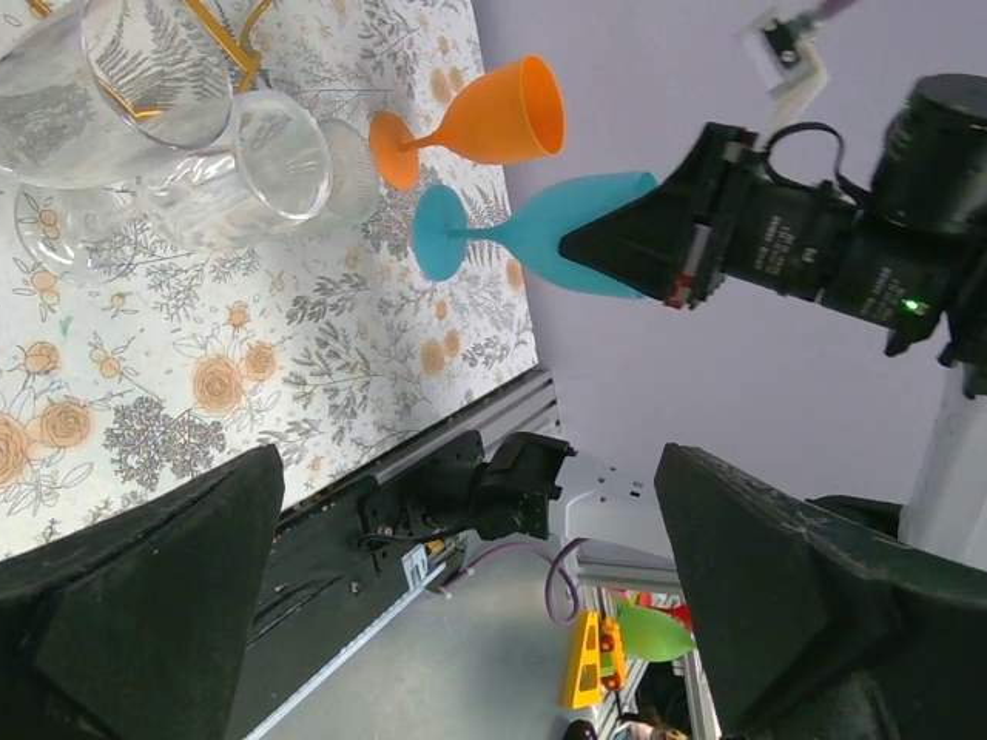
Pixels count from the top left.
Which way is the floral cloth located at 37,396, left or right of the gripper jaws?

My answer: left.

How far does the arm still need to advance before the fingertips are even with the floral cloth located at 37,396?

About 5.7in, forward only.

